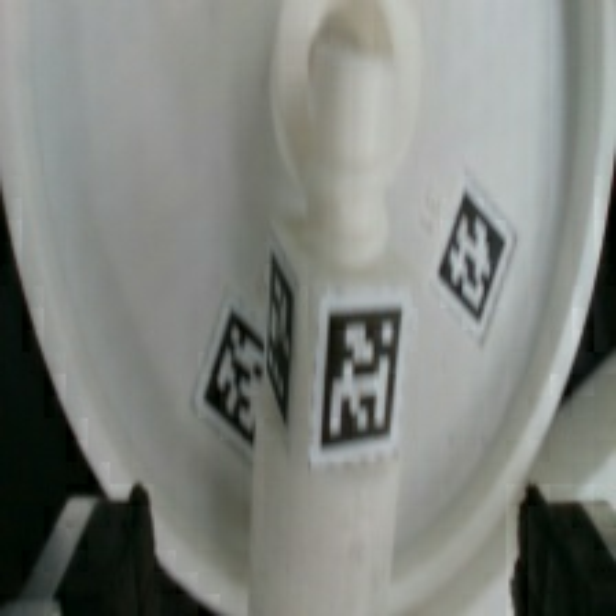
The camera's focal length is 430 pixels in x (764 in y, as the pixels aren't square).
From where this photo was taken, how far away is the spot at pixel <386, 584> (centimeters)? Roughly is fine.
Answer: Approximately 12 centimeters.
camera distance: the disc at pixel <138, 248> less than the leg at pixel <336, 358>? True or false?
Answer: False.
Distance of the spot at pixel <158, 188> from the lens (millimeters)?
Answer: Roughly 143 millimeters from the viewpoint.
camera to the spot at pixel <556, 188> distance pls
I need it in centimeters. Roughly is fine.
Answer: It's 16 centimeters away.
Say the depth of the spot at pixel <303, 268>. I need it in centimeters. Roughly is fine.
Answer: It's roughly 10 centimeters from the lens.
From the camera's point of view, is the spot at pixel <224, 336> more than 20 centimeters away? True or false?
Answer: False.
